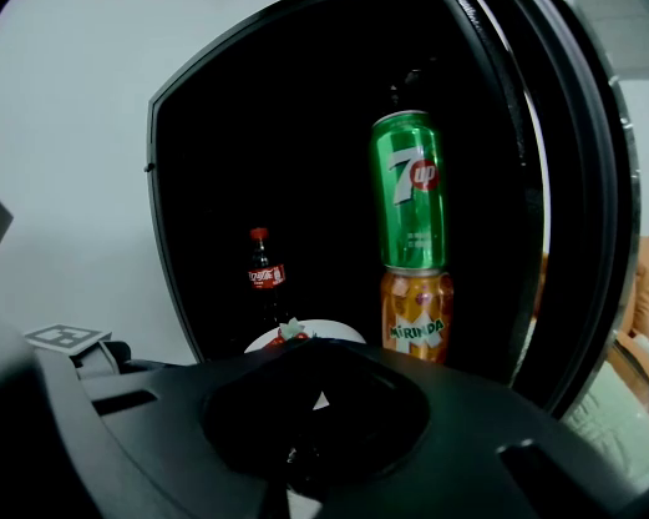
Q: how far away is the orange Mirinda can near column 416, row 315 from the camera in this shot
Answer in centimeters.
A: 11.8 centimeters
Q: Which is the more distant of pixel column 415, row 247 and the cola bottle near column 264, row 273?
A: the cola bottle near column 264, row 273
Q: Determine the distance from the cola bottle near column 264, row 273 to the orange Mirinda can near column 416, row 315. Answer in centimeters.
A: 20.1 centimeters
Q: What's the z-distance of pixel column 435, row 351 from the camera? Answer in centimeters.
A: 11.9 centimeters
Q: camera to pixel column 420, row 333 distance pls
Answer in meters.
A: 0.119 meters
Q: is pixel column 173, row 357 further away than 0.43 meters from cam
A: no
